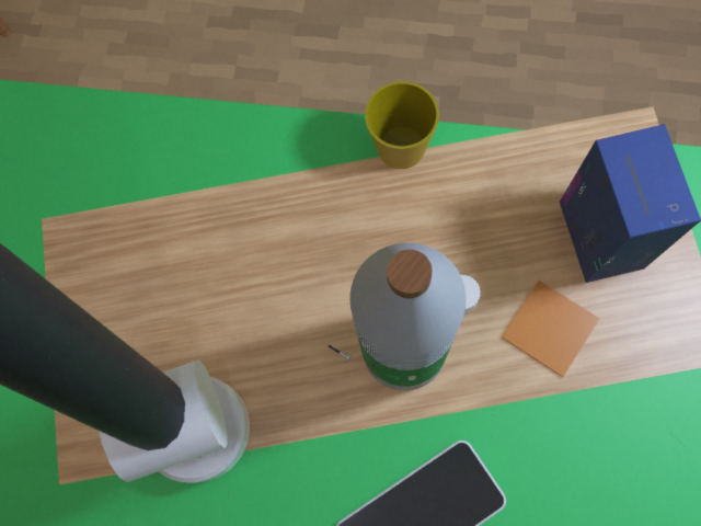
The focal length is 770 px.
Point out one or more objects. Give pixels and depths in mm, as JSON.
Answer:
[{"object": "tile", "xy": [550, 328], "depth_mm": 803}, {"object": "cup", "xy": [401, 123], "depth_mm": 867}, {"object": "box", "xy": [628, 203], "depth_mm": 672}, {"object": "bottle", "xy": [406, 313], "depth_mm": 539}]

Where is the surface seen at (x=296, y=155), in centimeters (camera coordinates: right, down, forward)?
(-6.1, -12.2, 87.6)

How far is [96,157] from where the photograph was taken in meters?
0.89

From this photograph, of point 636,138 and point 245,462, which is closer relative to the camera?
point 636,138

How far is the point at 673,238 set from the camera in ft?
2.31

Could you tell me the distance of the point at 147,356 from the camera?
0.82m

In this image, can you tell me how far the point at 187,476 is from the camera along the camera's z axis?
75.2 cm

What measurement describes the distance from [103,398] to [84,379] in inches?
1.47

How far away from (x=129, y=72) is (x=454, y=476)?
4.782 feet

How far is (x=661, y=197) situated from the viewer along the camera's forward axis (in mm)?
672

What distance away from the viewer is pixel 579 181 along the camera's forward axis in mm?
758

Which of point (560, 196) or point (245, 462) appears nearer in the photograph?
point (245, 462)

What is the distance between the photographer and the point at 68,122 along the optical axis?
0.90 meters

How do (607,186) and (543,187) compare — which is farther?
(543,187)

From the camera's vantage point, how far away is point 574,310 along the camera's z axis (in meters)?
0.81

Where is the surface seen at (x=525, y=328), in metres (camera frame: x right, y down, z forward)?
(0.182, 0.068, 0.804)

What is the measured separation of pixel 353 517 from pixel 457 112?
1.24 metres

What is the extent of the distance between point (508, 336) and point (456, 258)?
10.1cm
